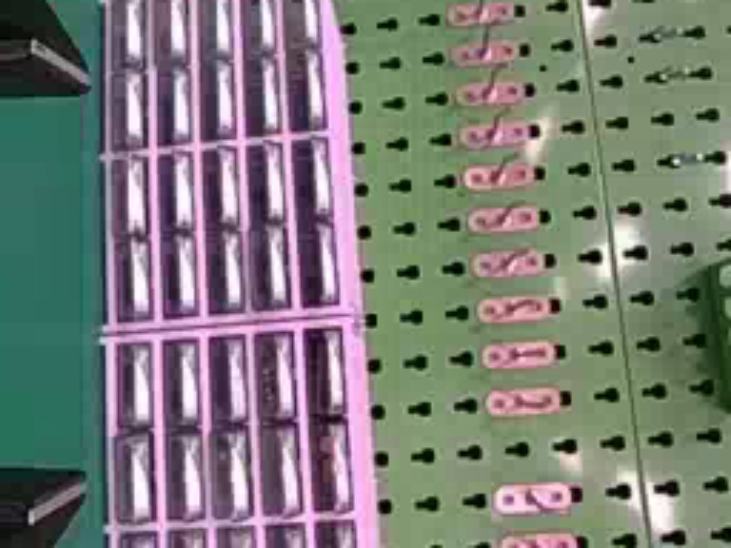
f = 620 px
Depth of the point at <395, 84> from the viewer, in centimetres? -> 71.9
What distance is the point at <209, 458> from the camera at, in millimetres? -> 515
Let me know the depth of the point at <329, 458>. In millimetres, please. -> 513
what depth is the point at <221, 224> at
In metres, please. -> 0.553
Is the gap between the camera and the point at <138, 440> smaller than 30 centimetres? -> no
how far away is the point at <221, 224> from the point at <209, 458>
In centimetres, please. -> 20.3
